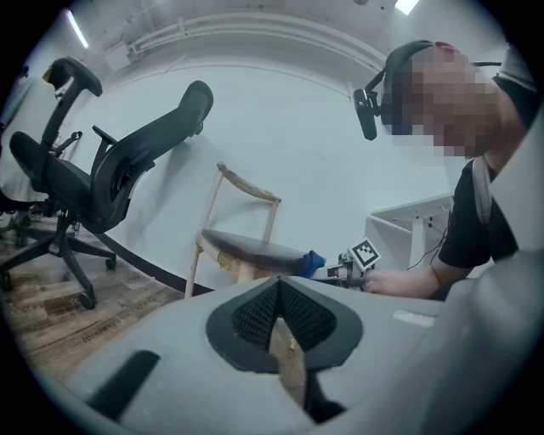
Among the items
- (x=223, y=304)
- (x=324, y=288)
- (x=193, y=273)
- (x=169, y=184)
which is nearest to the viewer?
(x=223, y=304)

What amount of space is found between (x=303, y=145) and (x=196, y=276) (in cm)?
107.5

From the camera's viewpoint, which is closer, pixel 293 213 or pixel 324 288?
pixel 324 288

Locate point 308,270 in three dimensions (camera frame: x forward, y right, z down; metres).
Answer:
(0.297, 0.081, 0.133)

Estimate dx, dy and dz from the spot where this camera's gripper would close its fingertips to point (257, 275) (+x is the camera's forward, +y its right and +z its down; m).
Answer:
(0.105, -0.040, 0.052)

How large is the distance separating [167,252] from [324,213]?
0.983 metres

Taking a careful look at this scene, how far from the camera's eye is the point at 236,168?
74.4cm

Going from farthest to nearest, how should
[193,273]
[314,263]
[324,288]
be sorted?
[193,273] → [314,263] → [324,288]

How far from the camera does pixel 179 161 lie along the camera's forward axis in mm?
701

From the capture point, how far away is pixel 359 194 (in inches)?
32.84

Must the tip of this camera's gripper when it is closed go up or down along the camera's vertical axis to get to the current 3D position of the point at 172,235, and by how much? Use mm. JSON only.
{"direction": "down", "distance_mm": 59}

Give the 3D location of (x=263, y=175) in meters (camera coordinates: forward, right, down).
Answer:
(0.759, -0.069, -0.252)

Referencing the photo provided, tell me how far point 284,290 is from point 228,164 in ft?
2.654

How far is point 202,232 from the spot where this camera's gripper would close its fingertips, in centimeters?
37.0

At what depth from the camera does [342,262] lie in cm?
29.7

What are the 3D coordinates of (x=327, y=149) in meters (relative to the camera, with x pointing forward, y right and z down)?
(0.856, 0.390, -0.499)

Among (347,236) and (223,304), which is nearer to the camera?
(223,304)

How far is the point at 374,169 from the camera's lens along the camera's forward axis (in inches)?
35.44

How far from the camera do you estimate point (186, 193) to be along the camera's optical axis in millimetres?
682

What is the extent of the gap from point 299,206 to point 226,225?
1.433 feet

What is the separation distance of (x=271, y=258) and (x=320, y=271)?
15.3 centimetres

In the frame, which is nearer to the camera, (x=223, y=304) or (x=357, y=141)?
(x=223, y=304)

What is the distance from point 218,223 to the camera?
0.683 metres

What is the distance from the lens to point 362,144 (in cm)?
92.8

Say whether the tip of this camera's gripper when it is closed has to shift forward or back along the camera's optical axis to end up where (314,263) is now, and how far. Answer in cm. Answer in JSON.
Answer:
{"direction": "forward", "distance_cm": 19.4}

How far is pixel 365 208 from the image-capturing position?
82.4cm

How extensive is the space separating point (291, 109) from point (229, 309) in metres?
1.269
